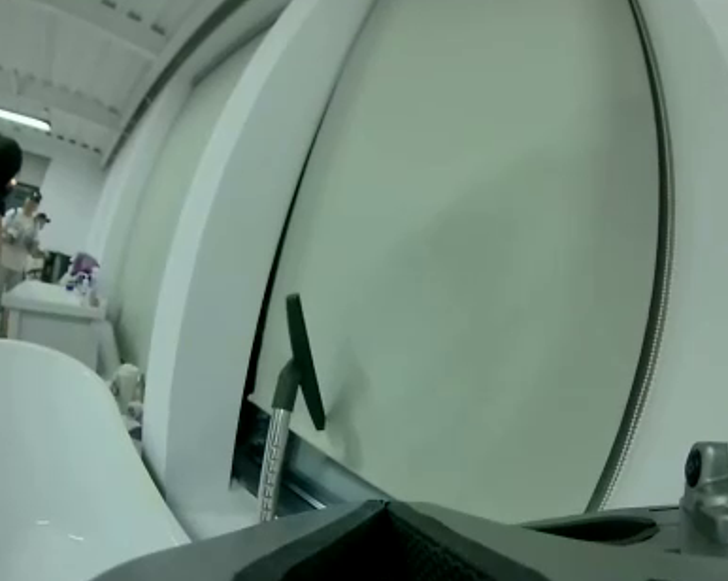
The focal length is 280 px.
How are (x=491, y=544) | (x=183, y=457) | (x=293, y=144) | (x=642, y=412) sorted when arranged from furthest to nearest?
(x=293, y=144) > (x=183, y=457) > (x=642, y=412) > (x=491, y=544)

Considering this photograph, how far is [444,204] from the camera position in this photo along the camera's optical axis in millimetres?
513

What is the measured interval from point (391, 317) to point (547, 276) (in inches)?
10.50

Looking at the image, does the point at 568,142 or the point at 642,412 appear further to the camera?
the point at 568,142

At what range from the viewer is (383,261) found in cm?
55.6

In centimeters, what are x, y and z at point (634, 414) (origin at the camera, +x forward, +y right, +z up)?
(25.2, 35.0, -13.8)

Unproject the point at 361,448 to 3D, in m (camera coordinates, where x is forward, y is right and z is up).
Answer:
(0.469, -0.008, -0.288)

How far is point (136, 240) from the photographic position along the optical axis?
1.73 meters

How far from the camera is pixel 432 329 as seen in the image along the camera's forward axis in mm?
458

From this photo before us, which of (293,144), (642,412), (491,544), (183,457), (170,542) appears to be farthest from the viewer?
(293,144)

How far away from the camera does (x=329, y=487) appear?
769 millimetres

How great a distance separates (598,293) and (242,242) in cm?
72.4

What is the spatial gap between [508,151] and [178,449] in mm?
954

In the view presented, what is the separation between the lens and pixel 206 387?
629 mm

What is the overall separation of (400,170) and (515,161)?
0.749 feet

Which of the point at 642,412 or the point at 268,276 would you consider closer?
the point at 642,412

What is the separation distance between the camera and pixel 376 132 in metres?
0.67

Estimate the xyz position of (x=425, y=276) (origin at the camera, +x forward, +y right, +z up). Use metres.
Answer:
(0.495, 0.106, 0.026)

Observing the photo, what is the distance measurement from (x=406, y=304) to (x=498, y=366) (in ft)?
0.63

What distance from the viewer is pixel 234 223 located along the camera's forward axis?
2.198 feet

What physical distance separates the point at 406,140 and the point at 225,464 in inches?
36.90

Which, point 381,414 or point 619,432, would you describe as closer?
point 619,432

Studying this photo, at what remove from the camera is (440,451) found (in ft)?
1.27
